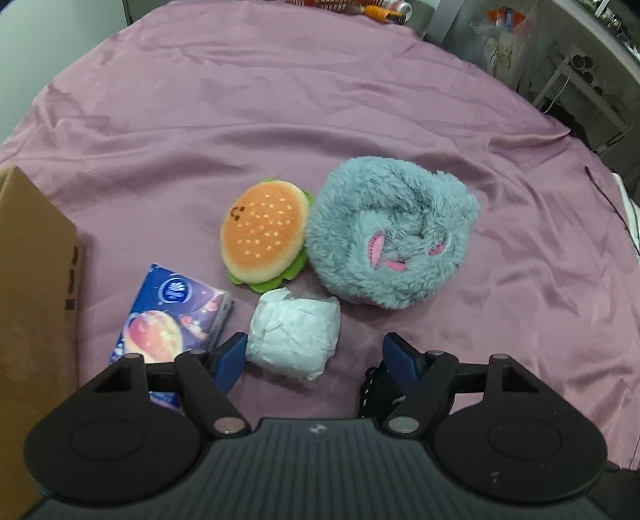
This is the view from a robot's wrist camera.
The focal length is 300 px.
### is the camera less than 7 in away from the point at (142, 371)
Yep.

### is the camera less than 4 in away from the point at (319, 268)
Nope.

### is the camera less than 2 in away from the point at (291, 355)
Nope.

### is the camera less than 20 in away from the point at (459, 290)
Yep.

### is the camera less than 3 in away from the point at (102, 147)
Nope.

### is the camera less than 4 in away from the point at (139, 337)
Nope.

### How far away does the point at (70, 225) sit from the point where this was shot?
About 5.8 in.

